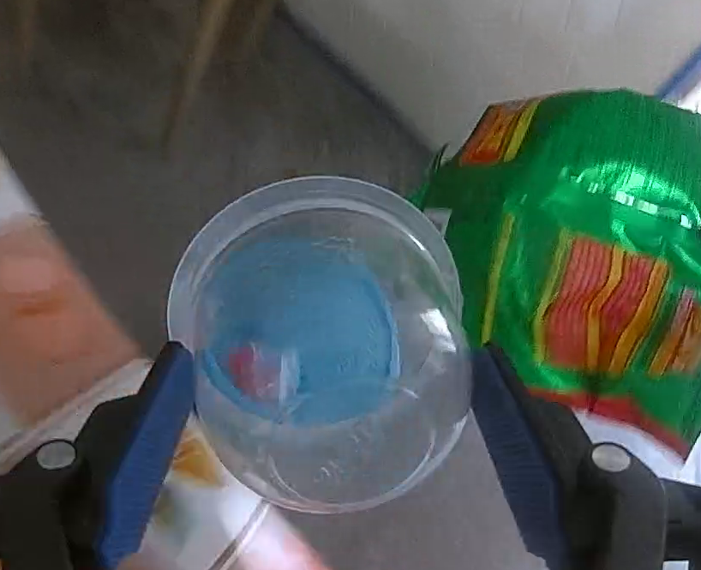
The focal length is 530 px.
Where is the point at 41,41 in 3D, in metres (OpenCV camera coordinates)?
(-0.637, -0.487, 0.865)

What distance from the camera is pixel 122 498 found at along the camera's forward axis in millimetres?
72

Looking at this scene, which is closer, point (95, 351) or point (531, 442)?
point (531, 442)

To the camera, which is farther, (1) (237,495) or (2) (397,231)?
(1) (237,495)

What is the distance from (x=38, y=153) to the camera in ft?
2.49

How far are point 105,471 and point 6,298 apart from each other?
7.29 inches

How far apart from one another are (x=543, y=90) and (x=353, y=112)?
0.45 meters

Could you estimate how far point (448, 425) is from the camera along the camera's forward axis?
0.384ft

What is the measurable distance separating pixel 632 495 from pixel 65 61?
111.2 centimetres

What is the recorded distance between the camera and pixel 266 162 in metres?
0.99

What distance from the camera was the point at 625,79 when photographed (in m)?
0.90

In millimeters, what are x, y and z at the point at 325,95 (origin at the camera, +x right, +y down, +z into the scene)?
(-57, -443, 1182)

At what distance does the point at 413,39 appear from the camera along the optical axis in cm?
110.7

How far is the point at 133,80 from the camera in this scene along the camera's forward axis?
933 mm

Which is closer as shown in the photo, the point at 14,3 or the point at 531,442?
the point at 531,442

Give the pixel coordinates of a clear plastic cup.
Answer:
(326,347)

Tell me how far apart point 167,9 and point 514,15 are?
80.4 cm

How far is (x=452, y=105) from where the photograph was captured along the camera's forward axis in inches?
44.62
